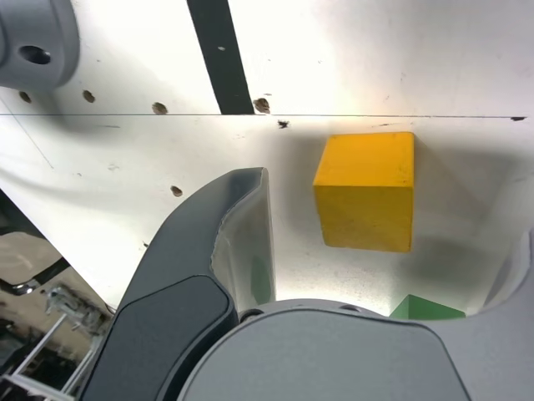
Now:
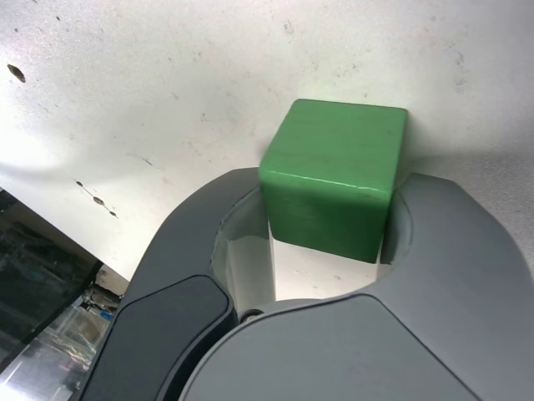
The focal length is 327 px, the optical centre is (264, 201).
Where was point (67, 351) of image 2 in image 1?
out of view
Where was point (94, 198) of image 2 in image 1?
hidden
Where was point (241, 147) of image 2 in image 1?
[329, 284]
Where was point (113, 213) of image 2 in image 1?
hidden
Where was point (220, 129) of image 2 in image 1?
[323, 274]
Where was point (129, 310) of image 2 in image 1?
on the gripper
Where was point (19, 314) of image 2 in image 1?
out of view
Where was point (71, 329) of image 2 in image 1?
out of view
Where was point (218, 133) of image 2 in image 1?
[319, 274]
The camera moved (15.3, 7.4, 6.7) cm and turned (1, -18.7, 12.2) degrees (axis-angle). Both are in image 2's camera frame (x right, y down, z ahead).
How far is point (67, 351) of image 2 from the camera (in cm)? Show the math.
Match in image 1: out of view, so can't triangulate
Estimated depth ≈ 455.4 cm
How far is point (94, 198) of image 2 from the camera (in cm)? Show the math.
Match in image 1: hidden, so can't triangulate
Estimated depth ≈ 27.2 cm
